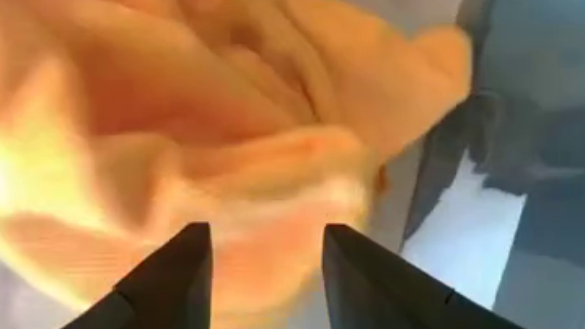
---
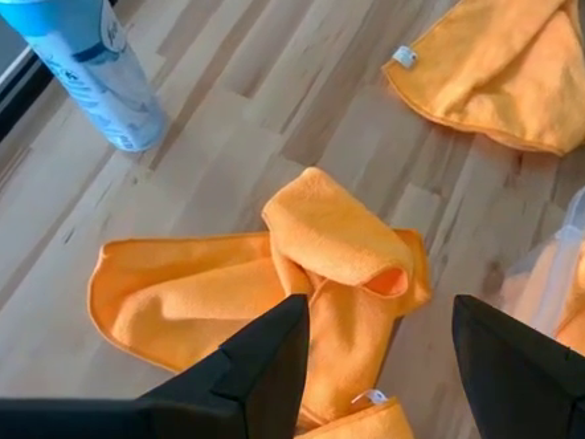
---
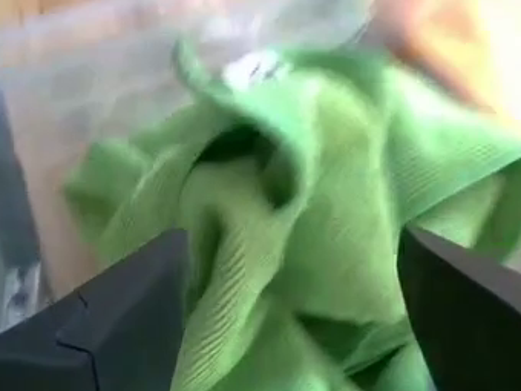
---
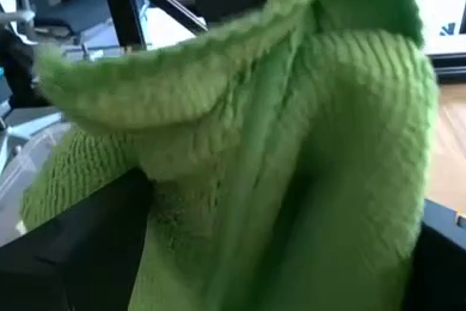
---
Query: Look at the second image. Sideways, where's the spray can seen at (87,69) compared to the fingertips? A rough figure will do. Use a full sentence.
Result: The arm's lateral step to align the jaws with the spray can seen at (87,69) is 0.19 m to the left.
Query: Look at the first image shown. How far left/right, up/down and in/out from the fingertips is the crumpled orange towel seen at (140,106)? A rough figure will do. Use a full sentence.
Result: The arm brings its fingertips to the crumpled orange towel seen at (140,106) by translating the gripper 0.03 m to the left, 0.02 m up and 0.05 m forward.
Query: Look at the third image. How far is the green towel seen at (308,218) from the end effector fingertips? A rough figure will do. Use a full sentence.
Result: The green towel seen at (308,218) lies roughly 0.05 m from the fingertips.
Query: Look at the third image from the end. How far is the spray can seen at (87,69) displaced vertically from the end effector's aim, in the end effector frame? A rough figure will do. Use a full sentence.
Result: Viewed through the wrist-mounted camera, the spray can seen at (87,69) is displaced vertically from the gripper's boresight by 0.07 m up.
